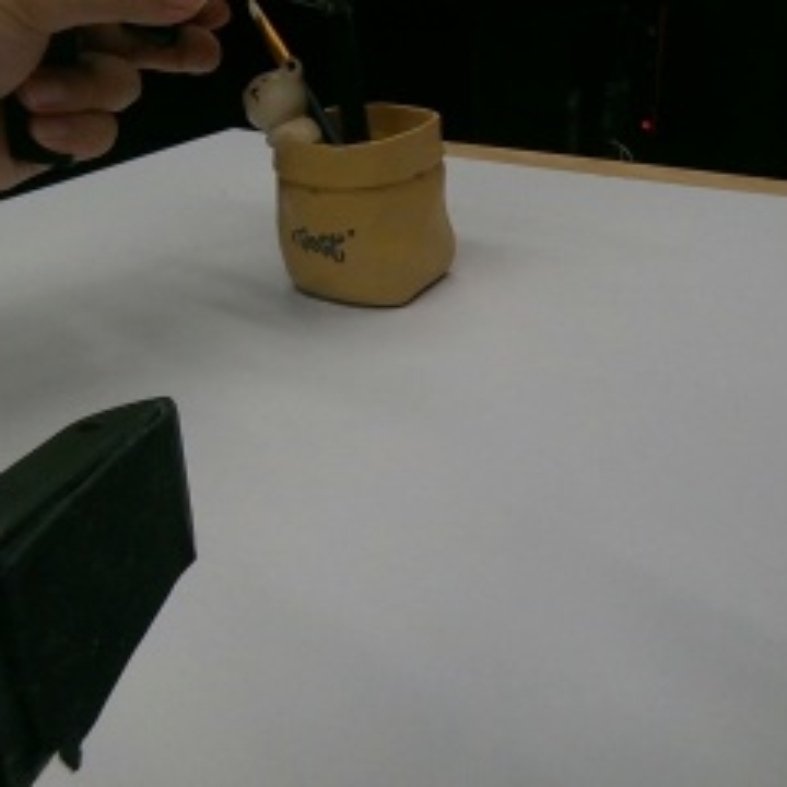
- For my lab report, what is the width of the tan pouch-shaped holder? No need to be exact. Spell it out.
- Seventy-five millimetres.
